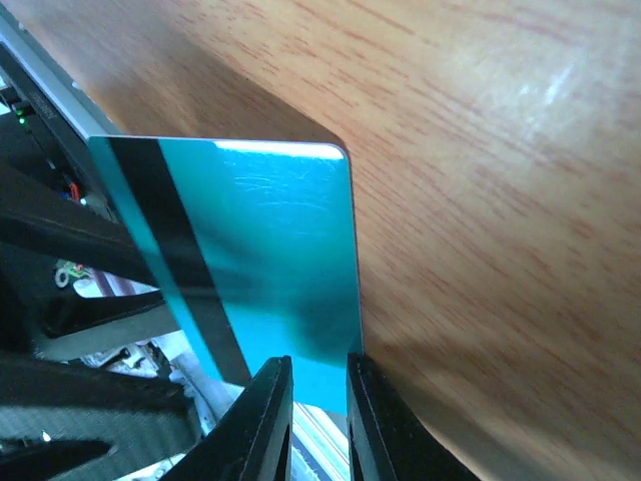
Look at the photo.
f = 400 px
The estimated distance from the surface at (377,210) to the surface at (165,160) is 0.042 m.
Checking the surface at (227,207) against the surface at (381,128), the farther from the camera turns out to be the surface at (227,207).
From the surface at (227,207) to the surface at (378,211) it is 0.031 m.
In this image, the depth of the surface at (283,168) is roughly 0.067 m.
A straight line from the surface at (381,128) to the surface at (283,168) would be 0.020 m long.
